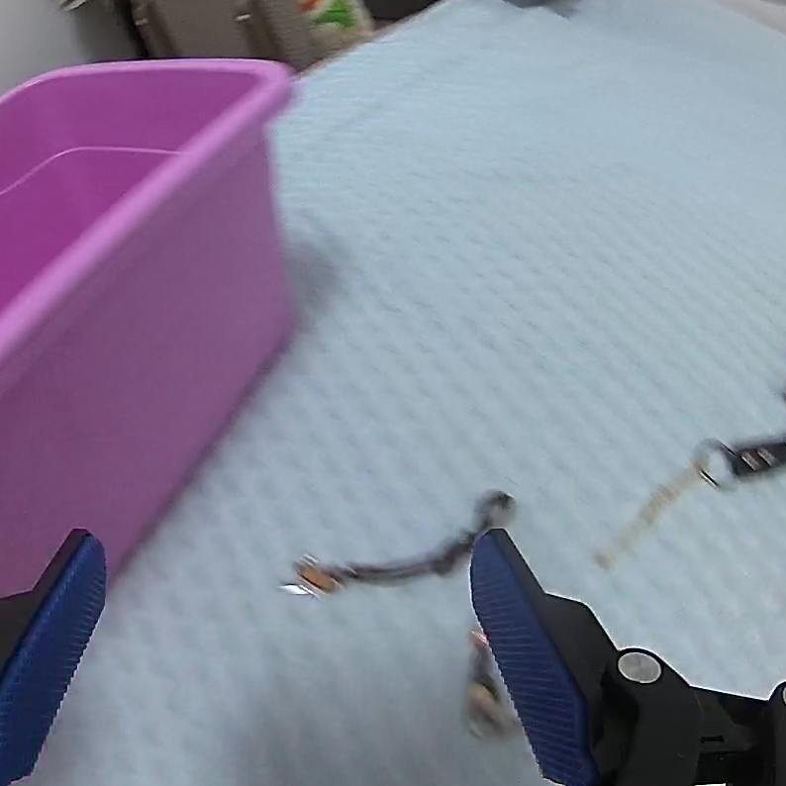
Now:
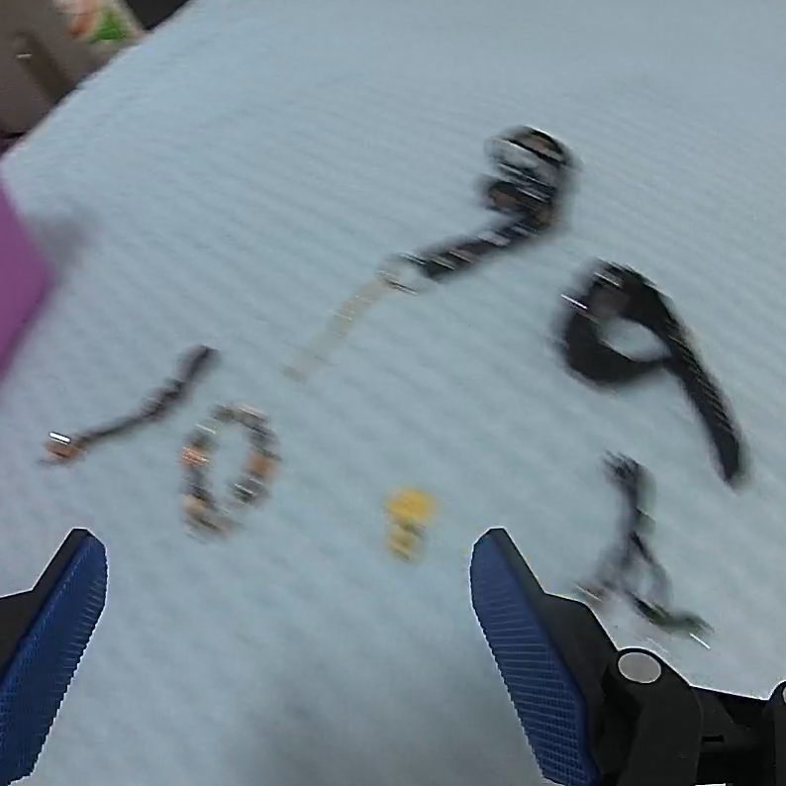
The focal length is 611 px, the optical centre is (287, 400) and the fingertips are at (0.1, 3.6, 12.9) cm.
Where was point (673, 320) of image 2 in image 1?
out of view
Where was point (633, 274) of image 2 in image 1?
out of view
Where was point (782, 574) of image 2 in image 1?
out of view
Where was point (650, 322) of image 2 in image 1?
out of view
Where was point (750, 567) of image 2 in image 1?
out of view
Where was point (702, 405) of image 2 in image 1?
out of view
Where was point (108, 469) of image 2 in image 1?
[375, 620]
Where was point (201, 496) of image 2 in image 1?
[488, 686]
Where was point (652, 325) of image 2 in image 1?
out of view
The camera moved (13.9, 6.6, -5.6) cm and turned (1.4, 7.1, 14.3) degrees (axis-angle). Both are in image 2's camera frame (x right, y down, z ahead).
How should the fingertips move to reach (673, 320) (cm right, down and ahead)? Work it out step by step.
Match in image 1: out of view, so can't triangulate
Depth ~ 27.7 cm
Right of the camera ~ 20.6 cm
Down from the camera ~ -4.3 cm
From the fingertips = (right, down, depth) - fingertips = (20.6, -4.3, 27.7) - (0.1, 3.6, 12.9) = (20.5, -7.9, 14.8) cm
Between the fingers? no
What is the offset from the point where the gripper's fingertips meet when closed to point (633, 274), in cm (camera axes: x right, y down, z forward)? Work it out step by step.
Match in image 1: out of view, so can't triangulate
Depth ~ 28.5 cm
Right of the camera ~ 18.6 cm
Down from the camera ~ -6.8 cm
From the fingertips = (right, down, depth) - fingertips = (18.6, -6.8, 28.5) - (0.1, 3.6, 12.9) = (18.5, -10.4, 15.6) cm
Between the fingers? no
